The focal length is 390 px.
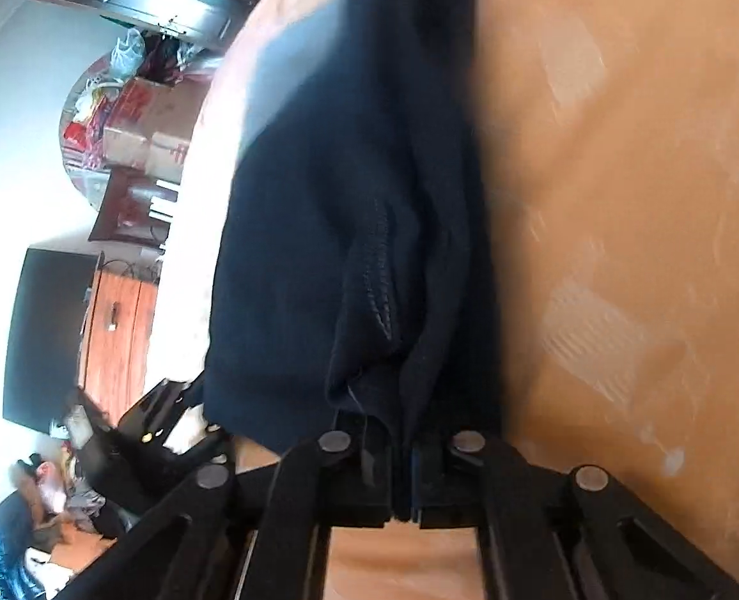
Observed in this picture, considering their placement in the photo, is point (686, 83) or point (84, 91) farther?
point (84, 91)

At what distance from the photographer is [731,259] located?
0.054 meters

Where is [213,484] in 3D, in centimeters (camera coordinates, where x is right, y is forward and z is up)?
(-3.2, 7.0, -3.7)

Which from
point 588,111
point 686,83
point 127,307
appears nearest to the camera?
point 686,83

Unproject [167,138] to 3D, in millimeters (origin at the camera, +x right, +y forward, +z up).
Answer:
(-984, 1602, 749)

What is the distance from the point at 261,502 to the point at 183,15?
2.831 metres

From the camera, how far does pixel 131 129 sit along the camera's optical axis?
1530mm

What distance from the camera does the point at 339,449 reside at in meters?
0.084

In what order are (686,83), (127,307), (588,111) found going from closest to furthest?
(686,83), (588,111), (127,307)

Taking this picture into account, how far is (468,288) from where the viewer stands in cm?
11.4

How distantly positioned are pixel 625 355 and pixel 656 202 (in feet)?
0.118

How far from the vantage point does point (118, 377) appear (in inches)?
51.11

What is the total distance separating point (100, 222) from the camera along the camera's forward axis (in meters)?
1.643

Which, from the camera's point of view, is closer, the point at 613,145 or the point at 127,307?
the point at 613,145

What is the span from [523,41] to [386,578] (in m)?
0.205

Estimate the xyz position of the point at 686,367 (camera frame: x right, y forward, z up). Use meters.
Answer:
(0.065, 0.062, -0.016)

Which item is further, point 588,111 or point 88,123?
point 88,123

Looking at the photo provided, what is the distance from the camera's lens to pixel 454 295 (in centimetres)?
11.0

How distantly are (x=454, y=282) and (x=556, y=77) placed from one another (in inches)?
2.85

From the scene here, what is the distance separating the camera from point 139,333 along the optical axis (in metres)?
1.379

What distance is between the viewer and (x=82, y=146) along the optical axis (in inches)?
61.74

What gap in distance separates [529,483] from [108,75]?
2504 millimetres

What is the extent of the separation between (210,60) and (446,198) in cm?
233.6
